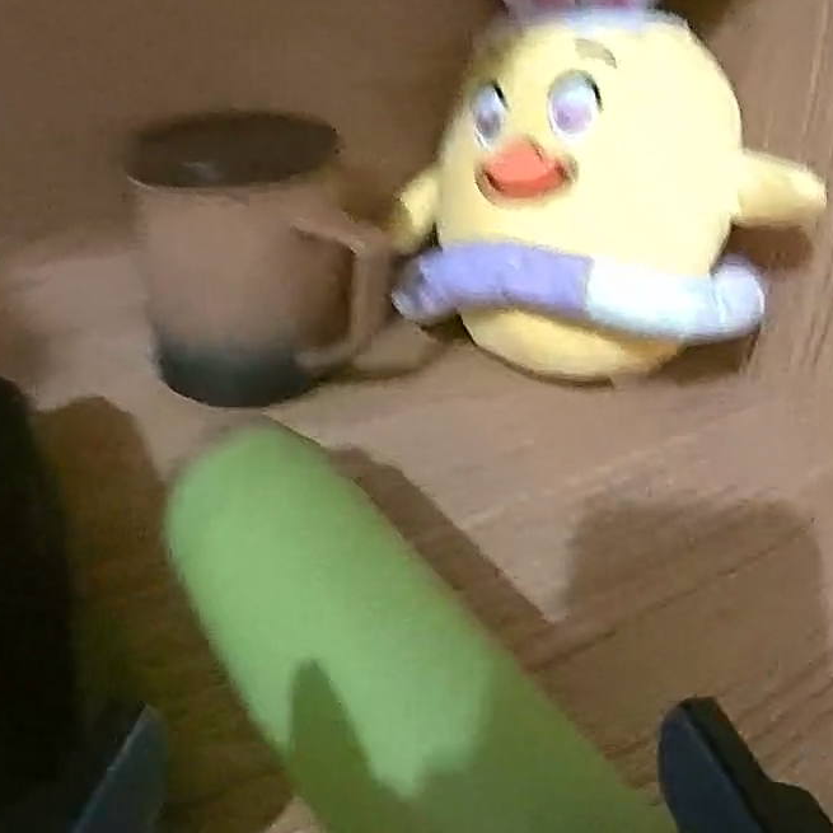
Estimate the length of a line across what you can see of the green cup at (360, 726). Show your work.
Real span: about 5.7 cm
Opposite edges: (291, 776), (490, 635)
Apparent span = sqrt((490 - 291)^2 + (776 - 635)^2) = 244 px
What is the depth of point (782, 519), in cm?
30.8
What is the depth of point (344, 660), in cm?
17.5
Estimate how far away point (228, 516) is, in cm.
21.3
